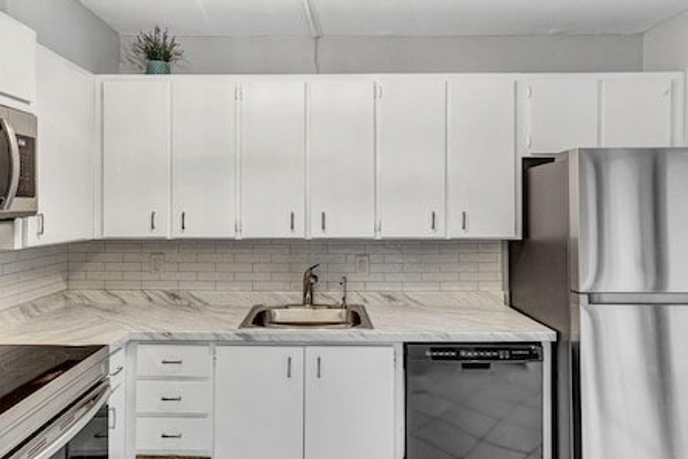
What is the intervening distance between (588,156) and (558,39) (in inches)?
51.7

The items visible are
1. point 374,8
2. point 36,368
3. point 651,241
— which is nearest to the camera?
point 36,368

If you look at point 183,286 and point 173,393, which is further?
point 183,286

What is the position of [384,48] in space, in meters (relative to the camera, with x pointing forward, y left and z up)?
(3.39, -0.24, 1.07)

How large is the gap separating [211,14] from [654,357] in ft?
8.71

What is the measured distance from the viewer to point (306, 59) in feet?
11.1

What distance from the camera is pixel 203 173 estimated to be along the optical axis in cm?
298

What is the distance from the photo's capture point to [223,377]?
269 cm

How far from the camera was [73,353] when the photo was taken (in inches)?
86.2

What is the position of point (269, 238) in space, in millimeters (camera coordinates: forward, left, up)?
(3115, 406, -49)

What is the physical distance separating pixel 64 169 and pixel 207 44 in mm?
1252

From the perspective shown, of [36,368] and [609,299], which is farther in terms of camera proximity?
[609,299]

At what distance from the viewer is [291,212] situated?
3000 mm

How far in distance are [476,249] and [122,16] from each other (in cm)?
236

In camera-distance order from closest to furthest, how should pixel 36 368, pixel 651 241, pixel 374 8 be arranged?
pixel 36 368 < pixel 651 241 < pixel 374 8

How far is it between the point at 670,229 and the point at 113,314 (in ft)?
8.76

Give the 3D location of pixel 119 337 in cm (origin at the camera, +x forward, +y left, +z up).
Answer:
(251, 99, -47)

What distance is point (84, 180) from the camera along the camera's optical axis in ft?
9.18

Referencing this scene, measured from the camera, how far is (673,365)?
2433mm

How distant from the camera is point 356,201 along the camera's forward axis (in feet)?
9.86

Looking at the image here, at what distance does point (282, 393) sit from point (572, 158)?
1.66 m

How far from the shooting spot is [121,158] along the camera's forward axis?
2970 millimetres

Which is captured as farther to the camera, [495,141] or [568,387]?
[495,141]
